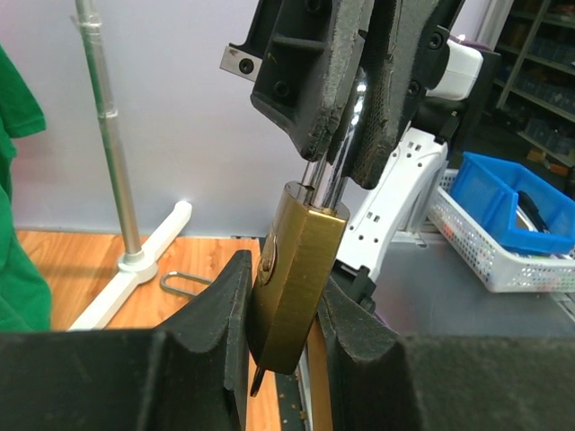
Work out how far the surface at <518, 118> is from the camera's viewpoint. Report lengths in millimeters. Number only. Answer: 4283
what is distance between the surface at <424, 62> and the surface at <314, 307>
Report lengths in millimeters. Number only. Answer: 98
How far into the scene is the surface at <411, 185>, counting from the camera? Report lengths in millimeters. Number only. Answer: 465
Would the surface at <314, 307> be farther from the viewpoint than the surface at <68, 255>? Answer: No.
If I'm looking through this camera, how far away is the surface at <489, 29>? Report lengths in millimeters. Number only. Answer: 618
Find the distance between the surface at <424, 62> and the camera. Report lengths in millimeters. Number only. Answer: 140
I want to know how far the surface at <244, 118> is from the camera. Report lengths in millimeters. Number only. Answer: 674
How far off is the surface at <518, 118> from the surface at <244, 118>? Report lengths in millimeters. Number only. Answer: 4565
